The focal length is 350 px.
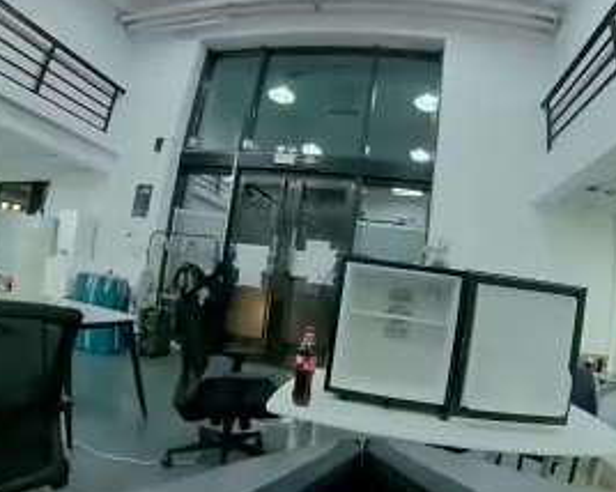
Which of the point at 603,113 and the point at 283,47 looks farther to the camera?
the point at 283,47

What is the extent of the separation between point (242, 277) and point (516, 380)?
4.00 meters

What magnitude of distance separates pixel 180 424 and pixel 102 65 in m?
5.21

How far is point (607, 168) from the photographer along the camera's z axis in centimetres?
226.0

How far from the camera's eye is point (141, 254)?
4.74 metres

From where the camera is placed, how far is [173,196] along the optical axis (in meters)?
5.08

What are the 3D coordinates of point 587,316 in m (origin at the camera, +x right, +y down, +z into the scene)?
(3.210, 0.787, 3.197)

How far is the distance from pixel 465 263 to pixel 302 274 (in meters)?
2.01

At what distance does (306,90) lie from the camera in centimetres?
486.8

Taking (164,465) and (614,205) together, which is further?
(614,205)

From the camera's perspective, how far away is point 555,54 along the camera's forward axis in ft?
11.17

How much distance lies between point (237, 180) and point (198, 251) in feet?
3.65

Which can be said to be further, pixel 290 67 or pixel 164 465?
pixel 290 67

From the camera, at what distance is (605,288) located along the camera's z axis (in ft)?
10.44

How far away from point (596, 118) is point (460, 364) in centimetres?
272.7

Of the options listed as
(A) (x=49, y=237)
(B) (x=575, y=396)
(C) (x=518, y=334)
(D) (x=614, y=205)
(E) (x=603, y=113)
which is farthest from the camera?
(A) (x=49, y=237)

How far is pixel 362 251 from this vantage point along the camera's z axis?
4.30 meters

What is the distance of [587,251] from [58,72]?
23.570 feet

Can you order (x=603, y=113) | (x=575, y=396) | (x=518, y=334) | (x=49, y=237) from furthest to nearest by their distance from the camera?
(x=49, y=237)
(x=603, y=113)
(x=575, y=396)
(x=518, y=334)

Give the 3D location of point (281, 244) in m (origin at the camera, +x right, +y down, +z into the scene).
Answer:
(-0.347, -0.016, 4.549)

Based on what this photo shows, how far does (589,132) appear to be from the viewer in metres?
2.35

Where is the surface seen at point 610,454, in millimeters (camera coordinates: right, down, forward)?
(859, 602, 675)

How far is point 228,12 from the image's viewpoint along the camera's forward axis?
4653mm
